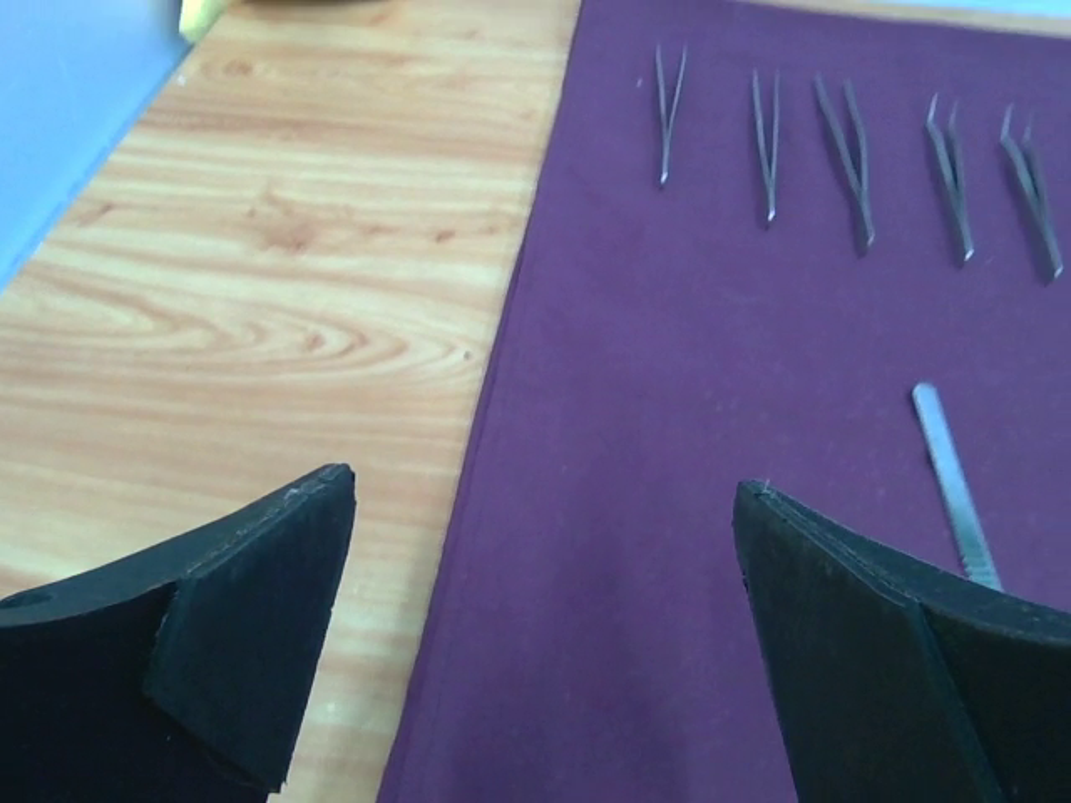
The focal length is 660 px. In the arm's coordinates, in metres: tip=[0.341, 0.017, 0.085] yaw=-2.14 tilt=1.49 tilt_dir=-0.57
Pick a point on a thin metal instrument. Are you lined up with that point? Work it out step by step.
Thin metal instrument: at (979, 564)
Spot straight below the gripper: (540, 595)
Offset right in the picture ≈ 0.145 m
Offset up in the picture ≈ 0.013 m
Picture right, in the arm's axes = (cos(yaw), sin(yaw)) = (cos(-2.14), sin(-2.14)) = (-0.539, -0.842)
Picture up, in the arm's axes = (-sin(yaw), cos(yaw)) = (0.842, -0.539)
Move = offset right × picture right + offset up × picture up = 0.145 × (-0.539, -0.842) + 0.013 × (0.842, -0.539) = (-0.067, -0.129) m
New position = tip + move = (0.341, 0.017) + (-0.067, -0.129) = (0.274, -0.112) m
Distance to move = √((-0.067)² + (-0.129)²) = 0.145 m
Lined up (within 0.02 m)? 0.145 ≥ 0.02, so no
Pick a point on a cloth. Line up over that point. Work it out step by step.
Cloth: at (690, 350)
Spot straight below the gripper: (540, 595)
Offset right in the picture ≈ 0.057 m
Offset up in the picture ≈ 0.100 m
Picture right, in the arm's axes = (cos(yaw), sin(yaw)) = (cos(-2.14), sin(-2.14)) = (-0.539, -0.842)
Picture up, in the arm's axes = (-sin(yaw), cos(yaw)) = (0.842, -0.539)
Move = offset right × picture right + offset up × picture up = 0.057 × (-0.539, -0.842) + 0.100 × (0.842, -0.539) = (0.053, -0.102) m
New position = tip + move = (0.341, 0.017) + (0.053, -0.102) = (0.394, -0.085) m
Distance to move = √(0.053² + (-0.102)²) = 0.115 m
Lined up before moving (within 0.02 m)? 0.115 ≥ 0.02, so no
